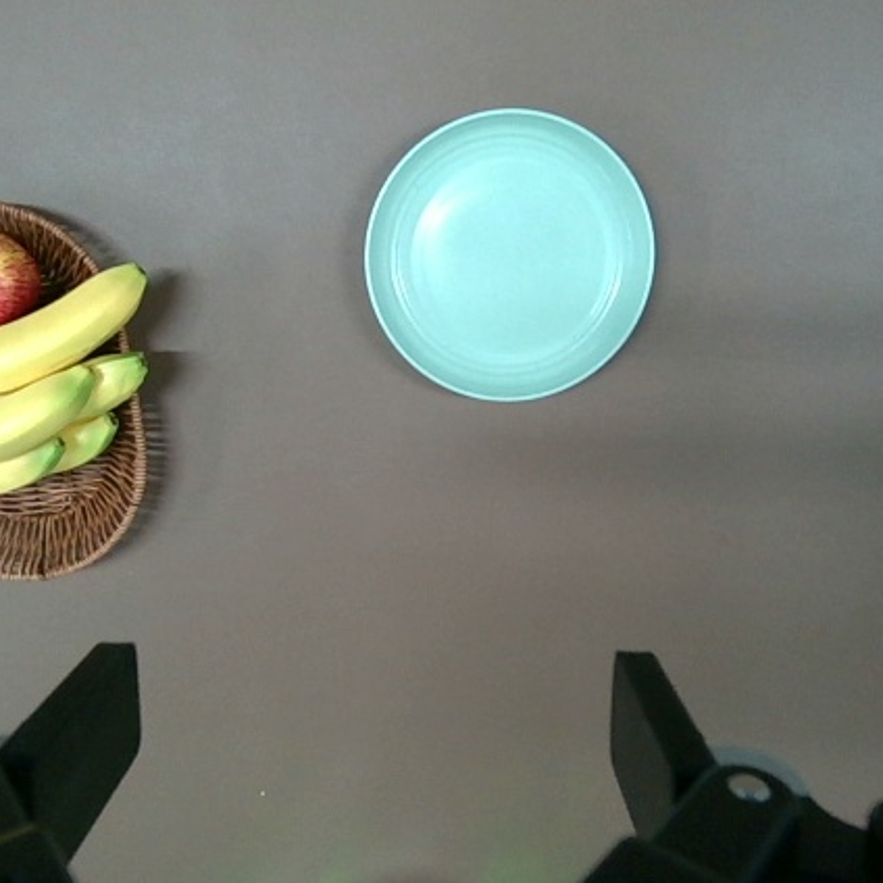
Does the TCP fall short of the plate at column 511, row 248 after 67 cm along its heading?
No.
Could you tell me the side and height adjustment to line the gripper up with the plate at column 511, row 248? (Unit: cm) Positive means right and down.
[+6.9, -12.7]
